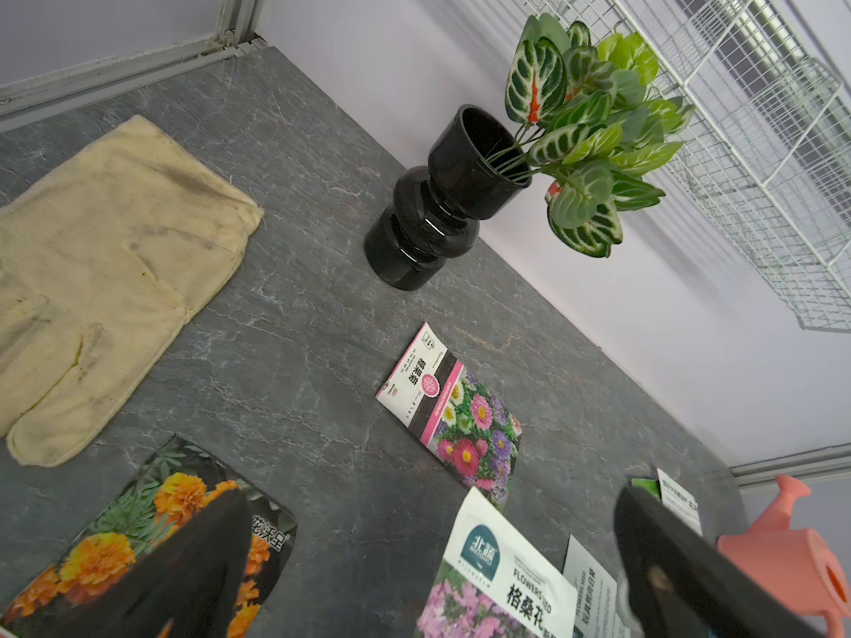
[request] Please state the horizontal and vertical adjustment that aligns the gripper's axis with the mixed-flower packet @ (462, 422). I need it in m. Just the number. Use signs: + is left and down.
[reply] -0.04, 0.21
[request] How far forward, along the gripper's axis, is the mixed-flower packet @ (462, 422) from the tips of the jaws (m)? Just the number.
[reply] 0.24
